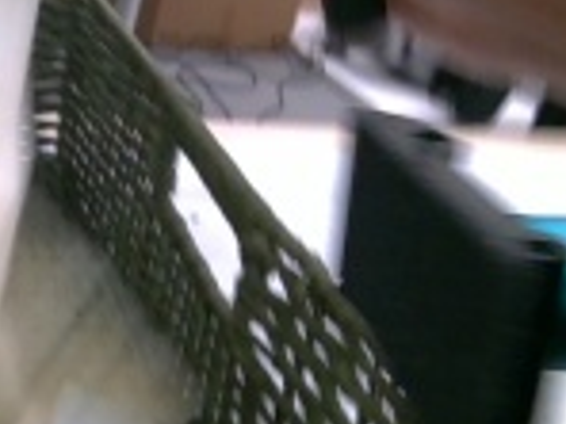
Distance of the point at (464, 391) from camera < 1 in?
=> Nope.
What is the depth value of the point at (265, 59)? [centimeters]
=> Depth: 278.3 cm.
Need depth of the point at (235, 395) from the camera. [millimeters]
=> It's 293 mm away.
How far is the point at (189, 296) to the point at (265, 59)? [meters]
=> roughly 2.519 m
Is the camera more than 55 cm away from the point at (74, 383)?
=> Nope.
